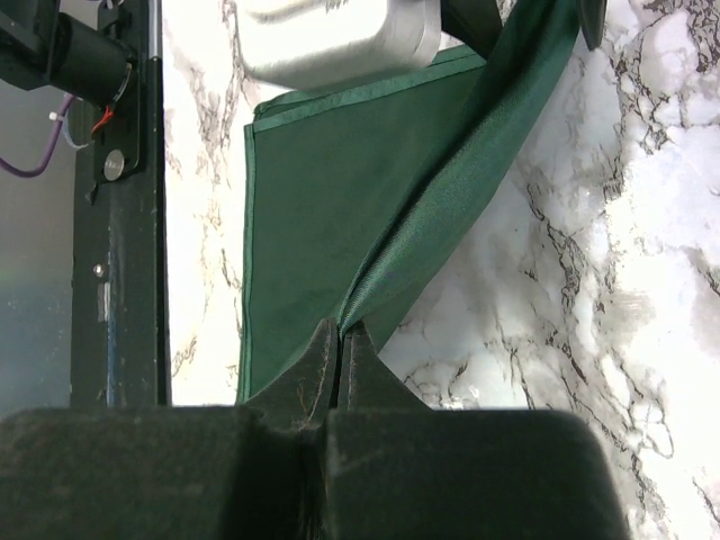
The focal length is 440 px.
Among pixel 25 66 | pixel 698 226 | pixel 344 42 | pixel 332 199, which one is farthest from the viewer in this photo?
pixel 25 66

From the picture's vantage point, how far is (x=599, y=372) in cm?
21.2

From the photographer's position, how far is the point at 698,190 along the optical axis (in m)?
0.199

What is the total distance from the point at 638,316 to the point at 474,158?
0.110 m

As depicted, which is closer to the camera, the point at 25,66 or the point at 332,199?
the point at 332,199

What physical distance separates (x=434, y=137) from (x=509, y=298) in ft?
0.337

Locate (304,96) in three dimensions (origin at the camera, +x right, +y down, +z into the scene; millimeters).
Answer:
(-41, -123, 308)

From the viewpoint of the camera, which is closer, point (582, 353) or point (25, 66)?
point (582, 353)

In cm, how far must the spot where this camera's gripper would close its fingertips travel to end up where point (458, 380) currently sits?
11.9

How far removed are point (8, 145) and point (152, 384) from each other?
0.401 m

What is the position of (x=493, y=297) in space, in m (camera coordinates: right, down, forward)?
(0.071, 0.014, 0.239)

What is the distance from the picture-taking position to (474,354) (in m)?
0.242

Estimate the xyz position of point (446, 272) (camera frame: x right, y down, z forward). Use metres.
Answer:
(0.047, 0.000, 0.253)

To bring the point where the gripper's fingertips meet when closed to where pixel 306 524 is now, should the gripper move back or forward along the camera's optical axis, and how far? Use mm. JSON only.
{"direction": "back", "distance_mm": 83}

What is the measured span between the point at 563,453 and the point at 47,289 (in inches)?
21.88

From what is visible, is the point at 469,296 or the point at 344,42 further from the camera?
the point at 469,296

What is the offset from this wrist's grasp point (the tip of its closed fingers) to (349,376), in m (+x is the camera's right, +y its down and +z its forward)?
(0.003, 0.003, -0.053)

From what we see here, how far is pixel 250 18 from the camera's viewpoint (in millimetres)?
90

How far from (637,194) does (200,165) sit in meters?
0.315

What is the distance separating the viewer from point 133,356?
387 millimetres

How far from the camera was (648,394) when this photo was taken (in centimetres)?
20.1

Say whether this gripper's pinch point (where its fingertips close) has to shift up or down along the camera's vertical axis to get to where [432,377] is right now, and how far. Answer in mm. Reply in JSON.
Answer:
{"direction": "down", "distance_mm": 40}

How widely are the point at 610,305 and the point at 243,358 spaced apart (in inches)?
9.26

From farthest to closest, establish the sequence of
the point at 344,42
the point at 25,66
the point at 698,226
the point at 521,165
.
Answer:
the point at 25,66
the point at 521,165
the point at 698,226
the point at 344,42

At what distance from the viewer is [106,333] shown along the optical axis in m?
0.403

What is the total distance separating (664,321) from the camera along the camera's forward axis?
201 millimetres

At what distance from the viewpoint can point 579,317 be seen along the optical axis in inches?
8.58
